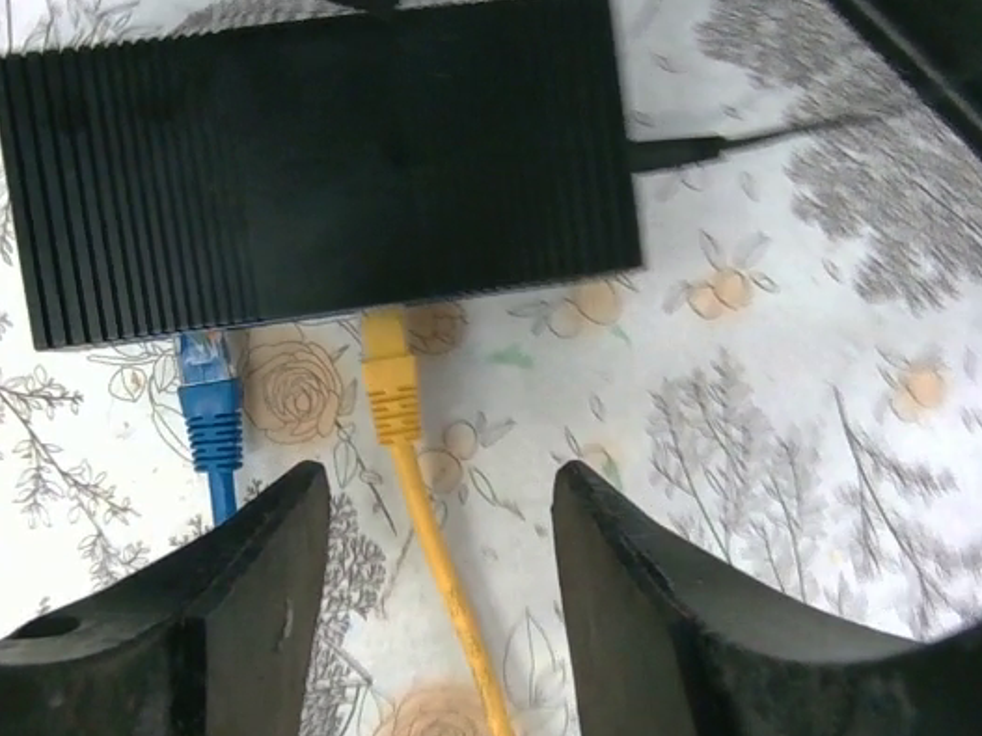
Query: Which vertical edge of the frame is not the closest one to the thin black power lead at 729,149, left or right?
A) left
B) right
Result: A
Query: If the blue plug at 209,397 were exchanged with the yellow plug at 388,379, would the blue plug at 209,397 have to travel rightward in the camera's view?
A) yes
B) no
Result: A
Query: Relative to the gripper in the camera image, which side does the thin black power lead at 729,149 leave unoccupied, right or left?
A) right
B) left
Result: B
